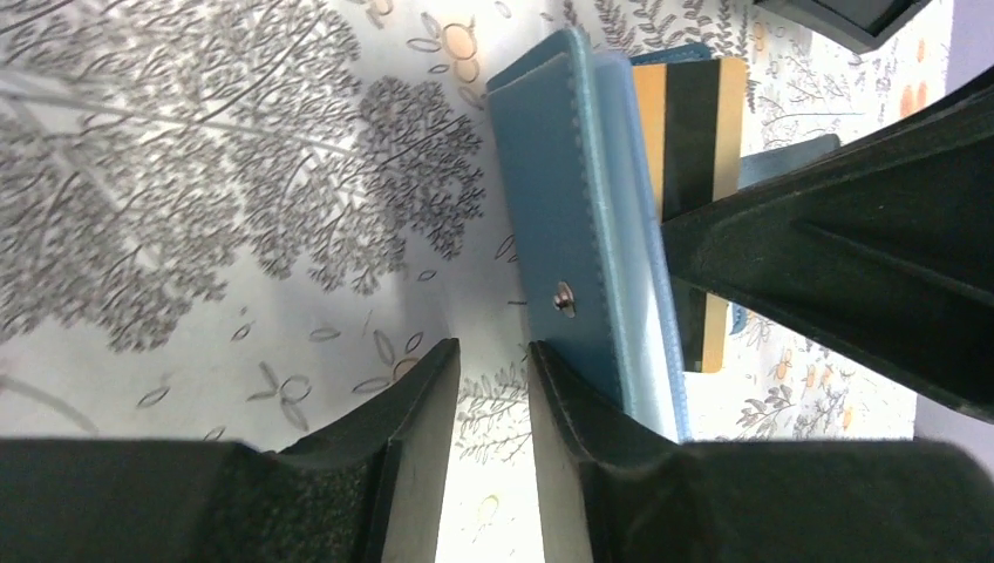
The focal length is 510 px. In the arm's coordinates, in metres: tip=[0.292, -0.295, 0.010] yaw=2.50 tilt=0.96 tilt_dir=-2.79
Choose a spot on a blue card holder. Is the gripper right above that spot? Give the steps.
Blue card holder: at (564, 102)
Where the gripper would land: (491, 350)
Error right in the image: about -0.011 m (as if seen from straight overhead; perspective puts the point's pixel right of the landing spot)
Error up in the image: about 0.062 m
Image right, in the arm's axes = (cos(yaw), sin(yaw)) = (cos(2.50), sin(2.50)) = (-0.801, 0.598)
Image up, in the arm's axes = (-sin(yaw), cos(yaw)) = (-0.598, -0.801)
Move = error right * image right + error up * image up = -0.011 * (-0.801, 0.598) + 0.062 * (-0.598, -0.801) = (-0.028, -0.056) m
Goal = tip + move = (0.292, -0.295) + (-0.028, -0.056) = (0.264, -0.351) m
Distance to move = sqrt((-0.028)^2 + (-0.056)^2) = 0.063 m
Lined up (within 0.02 m)? 0.063 >= 0.02, so no
